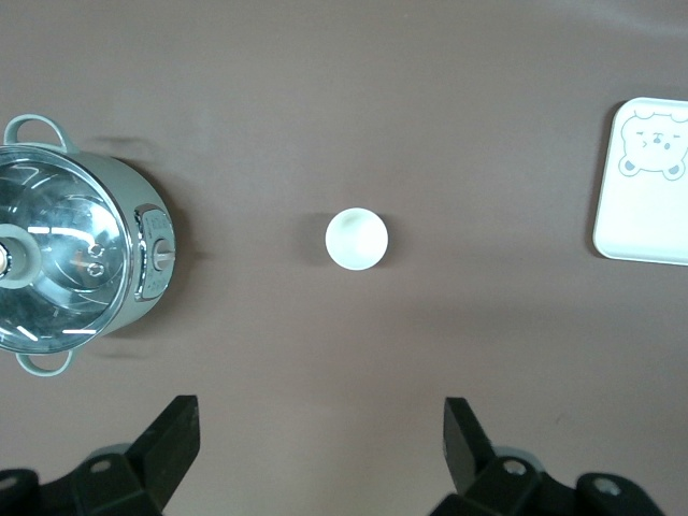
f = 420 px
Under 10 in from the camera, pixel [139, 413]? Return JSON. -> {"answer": false}
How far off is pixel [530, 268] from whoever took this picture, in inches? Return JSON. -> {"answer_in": 23.7}
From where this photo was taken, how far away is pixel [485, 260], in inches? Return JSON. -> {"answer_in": 23.7}
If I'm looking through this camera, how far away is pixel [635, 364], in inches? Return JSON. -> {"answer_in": 24.5}
